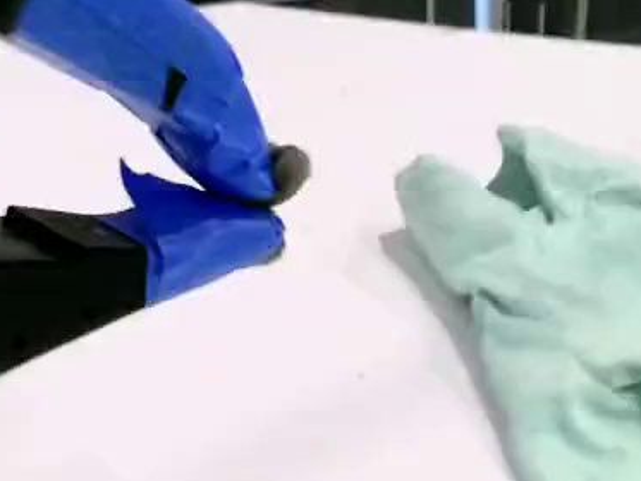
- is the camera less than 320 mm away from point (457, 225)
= Yes
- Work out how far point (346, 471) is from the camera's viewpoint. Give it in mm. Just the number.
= 143
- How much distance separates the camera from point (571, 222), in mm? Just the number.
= 174
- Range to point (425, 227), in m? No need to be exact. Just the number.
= 0.17
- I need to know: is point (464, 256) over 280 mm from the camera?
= No
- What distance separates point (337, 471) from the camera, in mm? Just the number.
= 144
